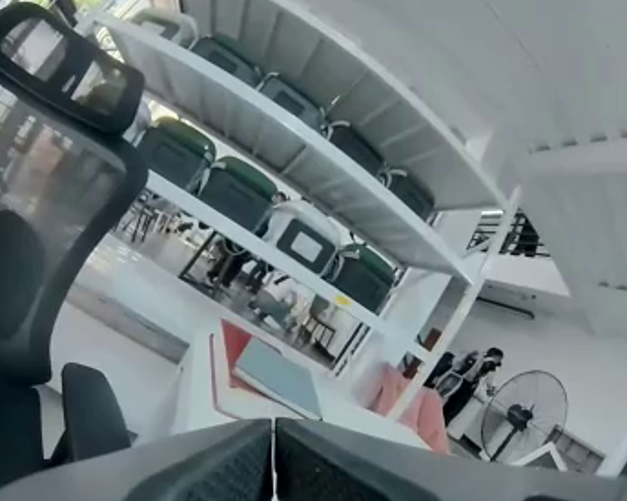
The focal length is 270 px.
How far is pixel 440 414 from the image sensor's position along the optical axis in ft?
5.843

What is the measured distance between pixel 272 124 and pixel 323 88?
0.522 meters

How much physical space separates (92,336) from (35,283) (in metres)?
1.194

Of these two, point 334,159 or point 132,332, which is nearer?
point 334,159

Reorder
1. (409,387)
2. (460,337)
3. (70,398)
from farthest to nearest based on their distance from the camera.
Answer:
(460,337) → (409,387) → (70,398)

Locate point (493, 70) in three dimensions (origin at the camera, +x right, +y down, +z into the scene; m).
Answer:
(1.350, -1.356, 1.755)

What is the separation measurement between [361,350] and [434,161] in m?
1.263

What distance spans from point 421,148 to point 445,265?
2.016ft

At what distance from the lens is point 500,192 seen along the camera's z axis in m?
1.355

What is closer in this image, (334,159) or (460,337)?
(334,159)

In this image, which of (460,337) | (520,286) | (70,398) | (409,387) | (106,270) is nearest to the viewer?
(70,398)

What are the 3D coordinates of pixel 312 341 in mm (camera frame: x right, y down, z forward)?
(5, 1594, 4673)

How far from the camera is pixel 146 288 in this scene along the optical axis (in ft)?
3.472

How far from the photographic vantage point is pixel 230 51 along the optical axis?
101.2cm

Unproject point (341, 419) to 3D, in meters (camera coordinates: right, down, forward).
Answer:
(0.077, 0.400, 0.586)

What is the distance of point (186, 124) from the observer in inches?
40.96

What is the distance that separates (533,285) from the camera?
149.94 inches

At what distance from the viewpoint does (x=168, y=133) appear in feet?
3.224

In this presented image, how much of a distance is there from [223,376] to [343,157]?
0.900 metres

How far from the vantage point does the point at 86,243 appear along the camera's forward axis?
451 millimetres

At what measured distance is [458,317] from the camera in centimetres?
128.1

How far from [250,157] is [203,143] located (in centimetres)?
50.6

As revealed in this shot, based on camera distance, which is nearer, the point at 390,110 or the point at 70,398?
the point at 70,398
